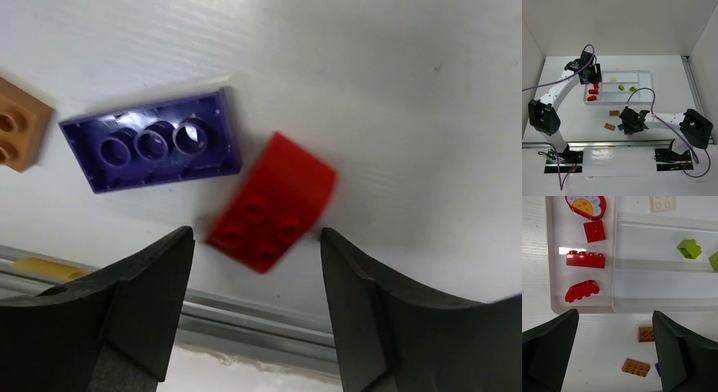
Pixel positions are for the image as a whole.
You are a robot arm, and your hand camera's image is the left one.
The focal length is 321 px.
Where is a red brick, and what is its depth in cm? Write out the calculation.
Pixel: (272, 204)
Endpoints: (240, 185), (307, 231)
Apparent size = sqrt((307 - 240)**2 + (231 - 185)**2) = 81 px
Actual size ~ 3.4 cm
Depth = focal length * actual size / apparent size = 321 * 3.4 / 81 = 13.5 cm
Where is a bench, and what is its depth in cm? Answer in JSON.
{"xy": [367, 81], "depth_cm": 11.4}
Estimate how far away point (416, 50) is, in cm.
10.8
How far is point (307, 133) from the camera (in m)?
0.126
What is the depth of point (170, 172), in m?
0.130
